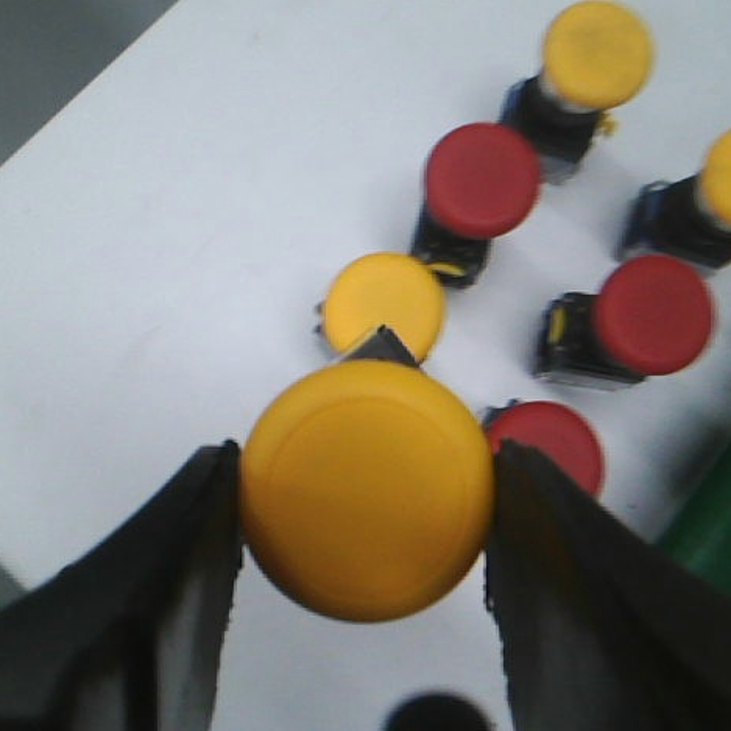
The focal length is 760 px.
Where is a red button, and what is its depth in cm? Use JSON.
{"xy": [483, 173], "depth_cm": 24.6}
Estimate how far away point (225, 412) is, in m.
0.302
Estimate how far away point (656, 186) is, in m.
0.305
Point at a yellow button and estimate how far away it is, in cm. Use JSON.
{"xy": [367, 466], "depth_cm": 11.5}
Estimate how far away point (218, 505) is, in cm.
10.9
